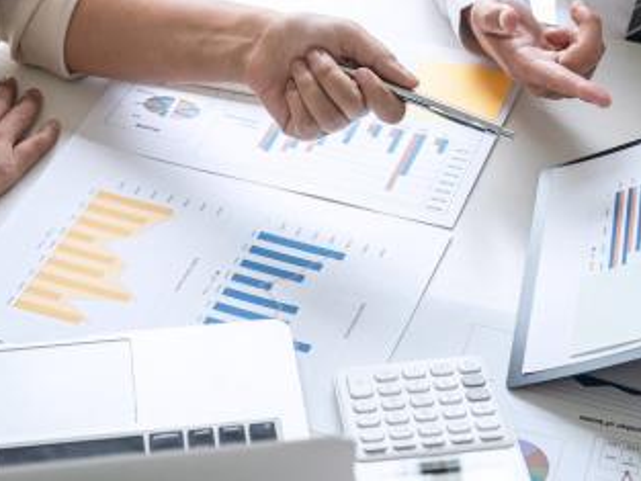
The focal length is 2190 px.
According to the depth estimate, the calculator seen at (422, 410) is 1.24m from the camera.
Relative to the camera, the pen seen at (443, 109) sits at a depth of 1.37m.
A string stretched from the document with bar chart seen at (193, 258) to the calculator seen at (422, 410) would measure 0.19m.
